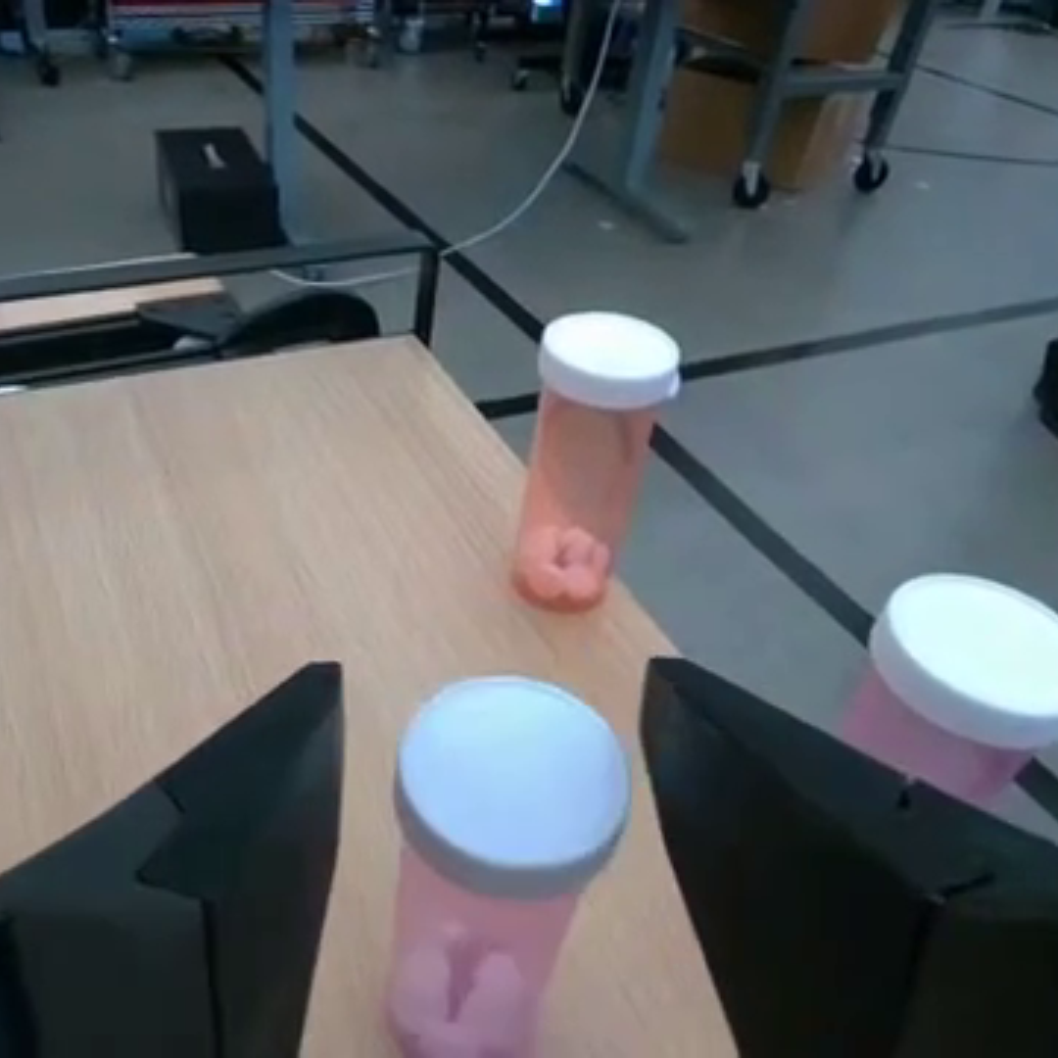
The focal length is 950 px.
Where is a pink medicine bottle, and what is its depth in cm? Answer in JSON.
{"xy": [609, 354], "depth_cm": 18.1}
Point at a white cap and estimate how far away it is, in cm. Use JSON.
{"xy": [988, 662], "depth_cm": 12.3}
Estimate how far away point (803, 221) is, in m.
3.137
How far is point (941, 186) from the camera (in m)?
3.470
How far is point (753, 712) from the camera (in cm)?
8.8
